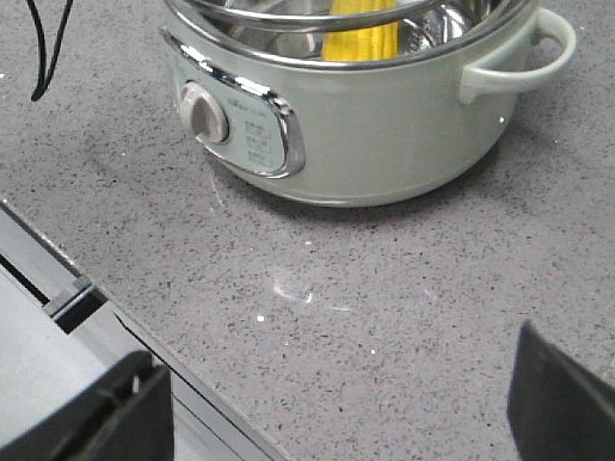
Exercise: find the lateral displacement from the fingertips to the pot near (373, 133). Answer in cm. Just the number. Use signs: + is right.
2.2

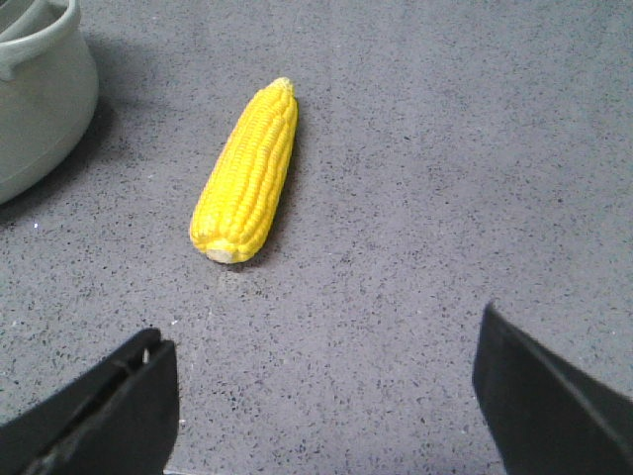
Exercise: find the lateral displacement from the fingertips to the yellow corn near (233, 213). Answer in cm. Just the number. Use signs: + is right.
-5.5

